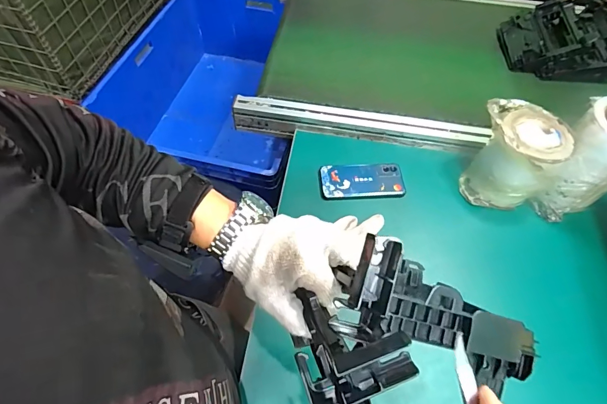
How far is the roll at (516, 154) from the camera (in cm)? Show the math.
Edges: (537, 105), (499, 210)
Actual span parallel to the image plane ≈ 20.9 cm
Span in the image = √((537 − 499)² + (210 − 105)²) = 112 px
Focal length ≈ 370 px
Distance = focal length × actual span / span in the image = 370 × 20.9 / 112 = 69.0 cm
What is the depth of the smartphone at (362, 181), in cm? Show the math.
Edges: (319, 183), (402, 180)
Actual span parallel to the image plane ≈ 16.6 cm
Span in the image = √((402 − 319)² + (183 − 180)²) = 83 px
Distance = focal length × actual span / span in the image = 370 × 16.6 / 83 = 74.0 cm
